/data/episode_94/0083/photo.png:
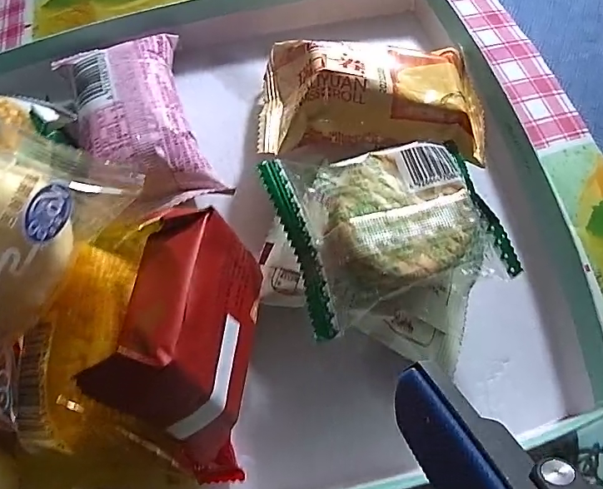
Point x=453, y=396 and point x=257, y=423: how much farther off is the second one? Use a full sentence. The range offset of point x=257, y=423 beyond point x=453, y=396 is 3.4 in.
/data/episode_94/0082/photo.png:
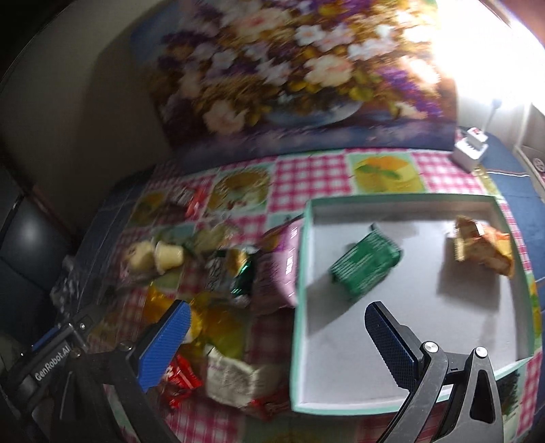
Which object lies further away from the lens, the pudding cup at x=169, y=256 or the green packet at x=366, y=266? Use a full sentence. Out of the pudding cup at x=169, y=256 and the green packet at x=366, y=266, the one further from the camera is the pudding cup.
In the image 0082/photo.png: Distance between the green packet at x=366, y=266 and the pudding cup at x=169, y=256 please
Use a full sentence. From the green packet at x=366, y=266 to the pudding cup at x=169, y=256 it is 10.1 in.
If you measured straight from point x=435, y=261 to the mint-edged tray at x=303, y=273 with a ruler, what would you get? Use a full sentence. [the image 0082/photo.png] Point x=435, y=261 and the mint-edged tray at x=303, y=273 are 6.2 in apart.
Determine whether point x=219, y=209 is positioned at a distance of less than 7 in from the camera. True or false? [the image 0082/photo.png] False.
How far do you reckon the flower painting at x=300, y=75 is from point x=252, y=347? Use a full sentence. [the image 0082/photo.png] The estimated distance from point x=252, y=347 to the flower painting at x=300, y=75 is 15.2 in.
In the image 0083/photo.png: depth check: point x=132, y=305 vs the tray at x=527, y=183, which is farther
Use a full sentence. For point x=132, y=305 versus the tray at x=527, y=183, the deeper object is the tray at x=527, y=183.
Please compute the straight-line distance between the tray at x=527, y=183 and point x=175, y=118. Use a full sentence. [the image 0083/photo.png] The distance of the tray at x=527, y=183 from point x=175, y=118 is about 6.0 in.
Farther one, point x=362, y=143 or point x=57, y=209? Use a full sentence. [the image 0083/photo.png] Ranking point x=362, y=143 and point x=57, y=209 by depth, the farther comes out as point x=362, y=143.
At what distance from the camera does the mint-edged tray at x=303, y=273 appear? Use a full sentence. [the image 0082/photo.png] Measured from the camera, the mint-edged tray at x=303, y=273 is 8.4 in away.
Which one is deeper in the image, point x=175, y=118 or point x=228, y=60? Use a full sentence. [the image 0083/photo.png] Between point x=175, y=118 and point x=228, y=60, the one that lies farther from the camera is point x=228, y=60.
